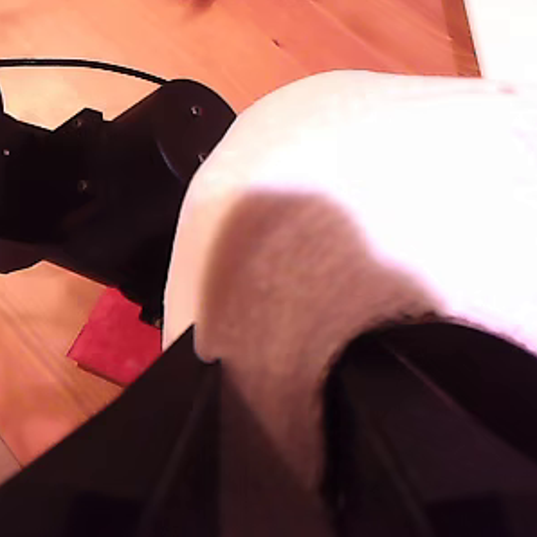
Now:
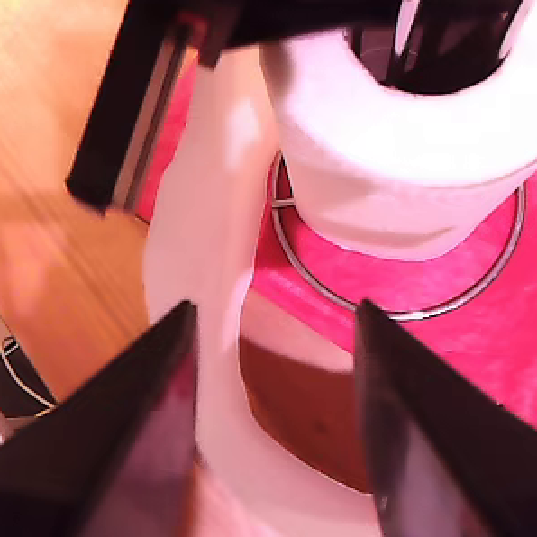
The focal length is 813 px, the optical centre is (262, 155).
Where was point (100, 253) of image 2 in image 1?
[77, 361]
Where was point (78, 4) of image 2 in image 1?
hidden
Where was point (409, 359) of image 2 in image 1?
on the gripper
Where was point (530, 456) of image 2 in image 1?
on the gripper
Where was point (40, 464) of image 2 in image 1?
on the gripper
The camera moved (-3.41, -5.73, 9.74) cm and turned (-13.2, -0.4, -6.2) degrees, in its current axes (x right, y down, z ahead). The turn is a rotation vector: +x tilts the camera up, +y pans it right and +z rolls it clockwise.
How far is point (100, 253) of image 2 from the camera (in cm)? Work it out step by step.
In image 1: (77, 361)
Lens distortion: small
Without the rotation = (77, 361) rotated by (13.2, 0.4, 6.2) degrees = (77, 150)
Shift in y = 150 − 253 = -103 px
Pixels from centre = 150 − 155 = -5 px
Depth = (focal length × move down − pixels from centre × move ahead) ÷ shift = (813 × (-5.73) − (-5) × 9.74) ÷ (-103) = (-4658.49 − (-48.7)) ÷ (-103) = -4609.79 ÷ (-103) = 44.8 cm
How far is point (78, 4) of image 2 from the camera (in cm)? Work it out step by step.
In image 1: hidden, so can't triangulate
Depth ≈ 47.9 cm
